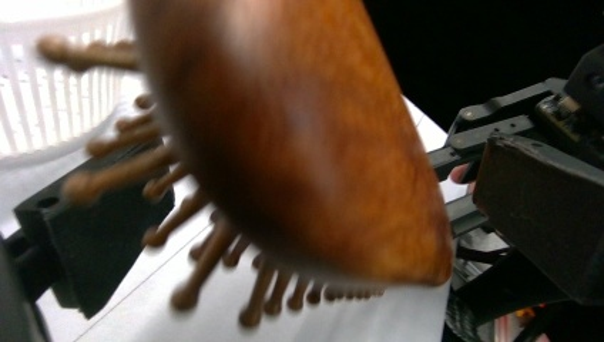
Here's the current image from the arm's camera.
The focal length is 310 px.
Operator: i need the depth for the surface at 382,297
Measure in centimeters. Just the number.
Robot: 25.5
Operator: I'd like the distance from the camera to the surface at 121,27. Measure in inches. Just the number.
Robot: 6.4
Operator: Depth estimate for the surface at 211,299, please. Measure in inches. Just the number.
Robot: 7.4
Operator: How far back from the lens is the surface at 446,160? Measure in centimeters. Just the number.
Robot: 15.8
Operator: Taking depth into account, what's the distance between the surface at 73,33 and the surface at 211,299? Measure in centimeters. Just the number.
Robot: 15.6
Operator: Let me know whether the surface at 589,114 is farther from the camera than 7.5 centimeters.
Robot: yes
